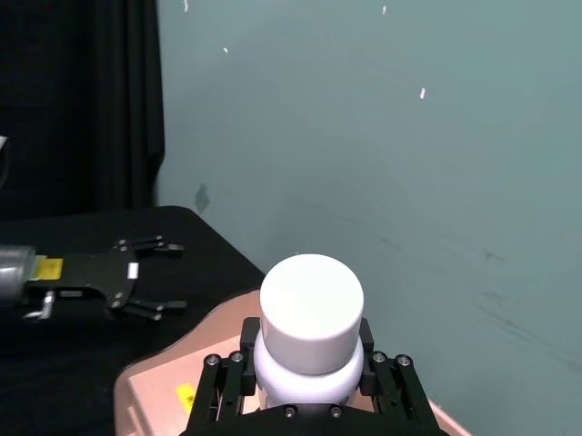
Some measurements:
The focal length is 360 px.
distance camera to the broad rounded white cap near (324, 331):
11.3cm
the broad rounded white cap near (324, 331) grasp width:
3.2cm
